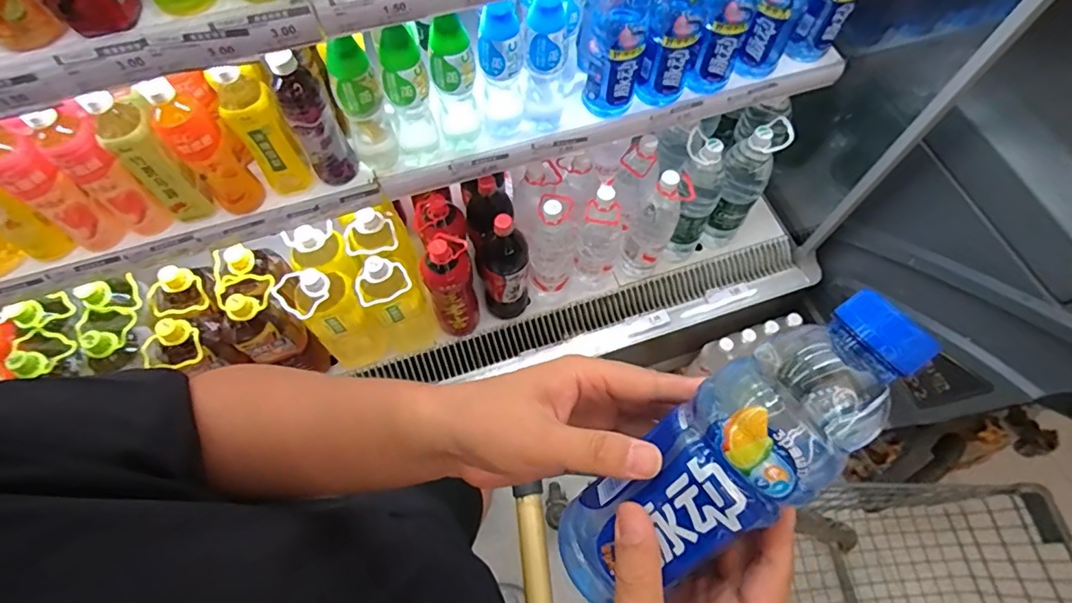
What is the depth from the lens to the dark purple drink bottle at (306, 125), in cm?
74.3
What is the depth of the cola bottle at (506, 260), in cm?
103.8
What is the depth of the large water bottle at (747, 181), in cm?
111.1
